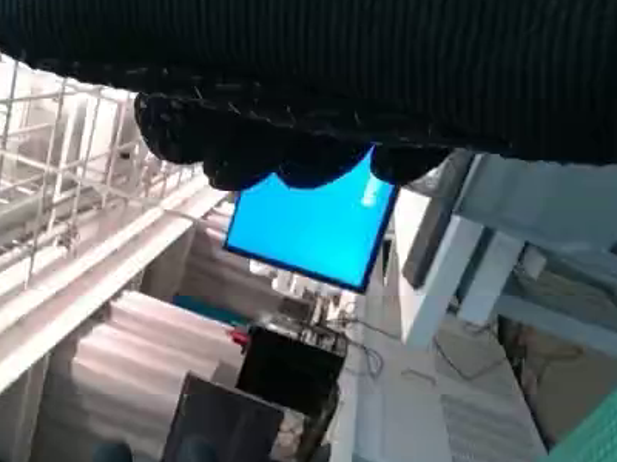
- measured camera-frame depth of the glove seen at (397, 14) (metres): 0.061
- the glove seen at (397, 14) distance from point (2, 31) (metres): 0.048
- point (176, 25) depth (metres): 0.066
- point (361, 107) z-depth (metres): 0.066
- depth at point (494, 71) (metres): 0.061
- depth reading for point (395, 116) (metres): 0.066
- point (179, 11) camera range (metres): 0.065
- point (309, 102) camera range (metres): 0.068
